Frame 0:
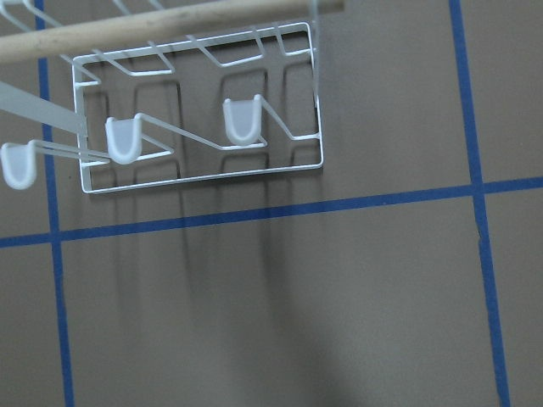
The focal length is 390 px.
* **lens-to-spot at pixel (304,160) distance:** 0.362 m.
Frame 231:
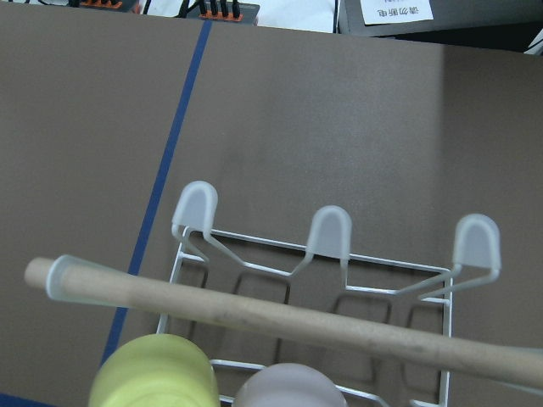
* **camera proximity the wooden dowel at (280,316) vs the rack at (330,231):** The wooden dowel.
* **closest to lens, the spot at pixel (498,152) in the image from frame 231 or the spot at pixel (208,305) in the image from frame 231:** The spot at pixel (208,305) in the image from frame 231.
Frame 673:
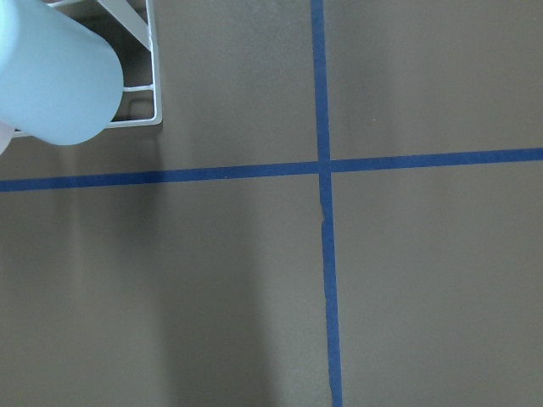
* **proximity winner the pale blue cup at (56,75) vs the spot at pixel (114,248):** The pale blue cup at (56,75).
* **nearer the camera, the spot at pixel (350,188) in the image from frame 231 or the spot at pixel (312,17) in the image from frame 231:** The spot at pixel (350,188) in the image from frame 231.
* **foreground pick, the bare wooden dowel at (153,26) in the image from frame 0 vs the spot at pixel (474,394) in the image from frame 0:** The bare wooden dowel at (153,26) in the image from frame 0.
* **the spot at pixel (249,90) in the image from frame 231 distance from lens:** 0.399 m.
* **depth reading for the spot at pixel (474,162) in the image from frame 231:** 0.361 m.
